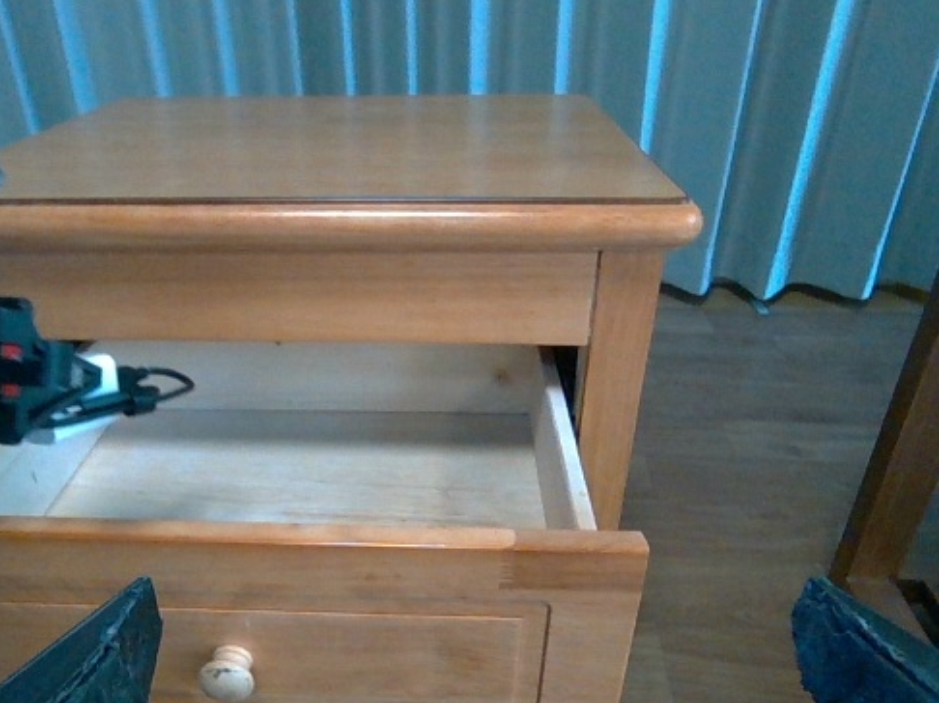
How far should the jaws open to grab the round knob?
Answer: 0.9 in.
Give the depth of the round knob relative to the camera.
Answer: 13.5 in.
